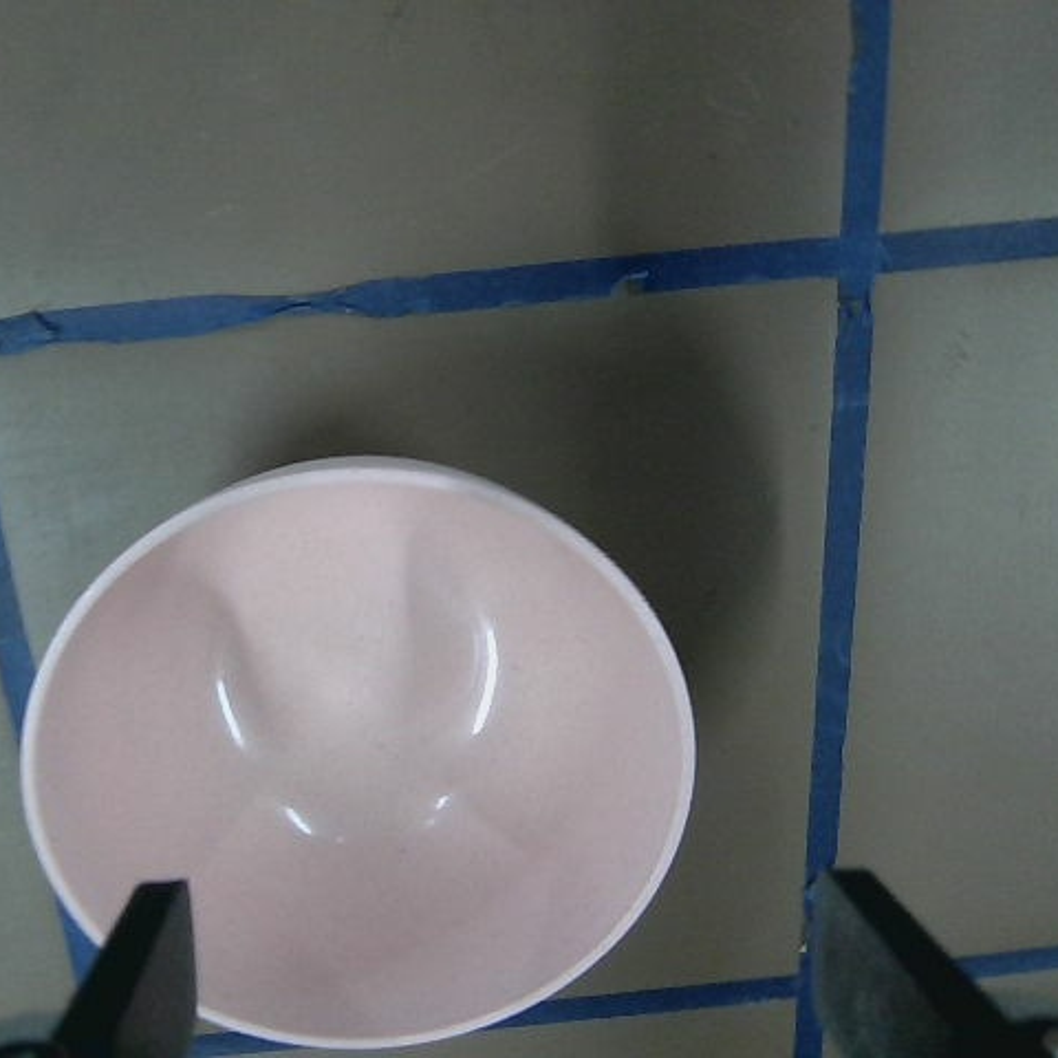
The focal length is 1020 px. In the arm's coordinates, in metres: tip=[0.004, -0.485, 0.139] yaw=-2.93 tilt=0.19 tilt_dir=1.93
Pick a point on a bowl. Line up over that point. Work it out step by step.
Bowl: at (360, 699)
Spot straight below the gripper: (452, 612)
Offset right in the picture ~ -0.026 m
Offset up in the picture ~ -0.028 m
Picture right, in the arm's axes = (cos(yaw), sin(yaw)) = (cos(-2.93), sin(-2.93)) = (-0.978, -0.210)
Picture up, in the arm's axes = (-sin(yaw), cos(yaw)) = (0.210, -0.978)
Move = offset right * picture right + offset up * picture up = -0.026 * (-0.978, -0.210) + (-0.028) * (0.210, -0.978) = (0.020, 0.033) m
Goal = tip + move = (0.004, -0.485) + (0.020, 0.033) = (0.024, -0.452) m
Distance to move = sqrt(0.020**2 + 0.033**2) = 0.039 m
Lined up already (within 0.02 m)? 0.039 >= 0.02, so no
